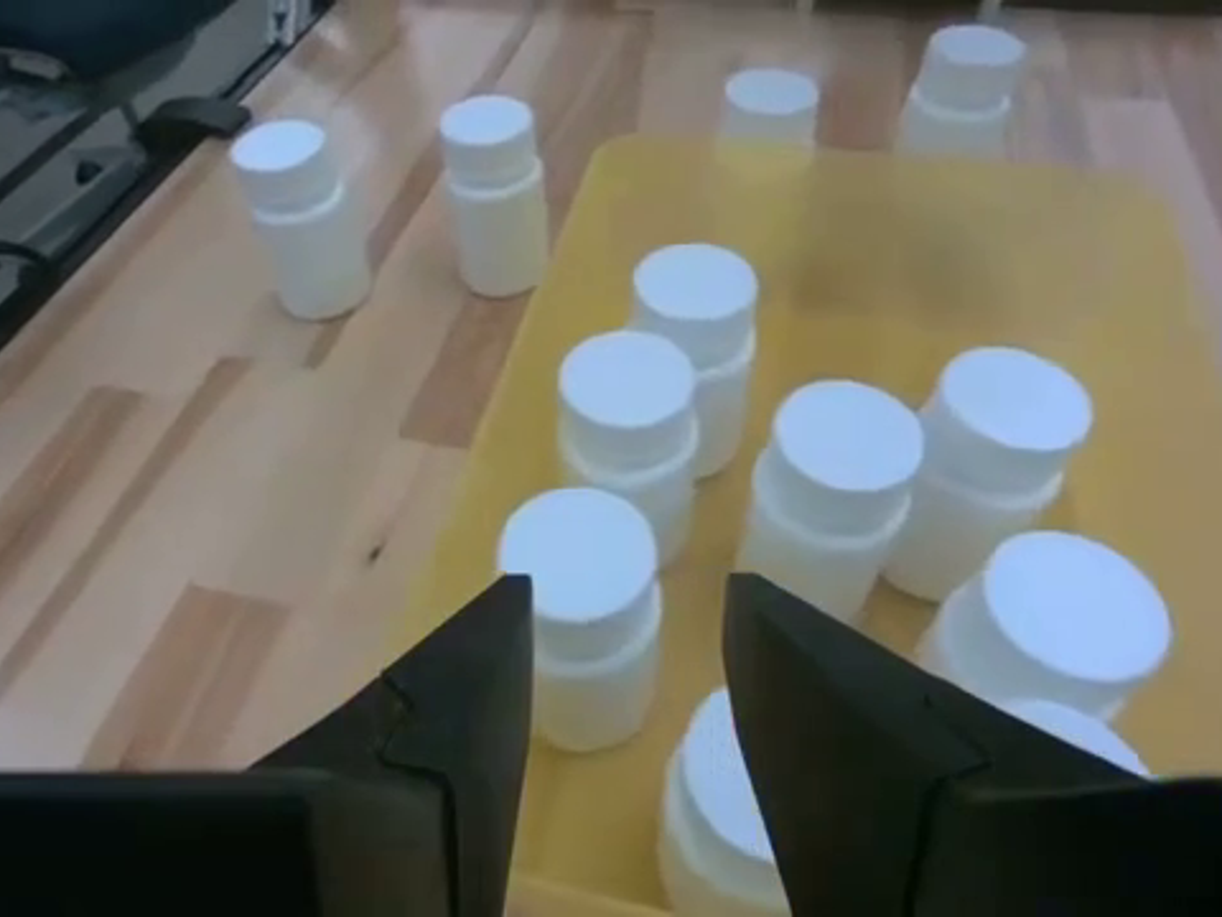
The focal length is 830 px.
Lengthwise, the white bottle near column 306, row 217 comes in at around 76mm.
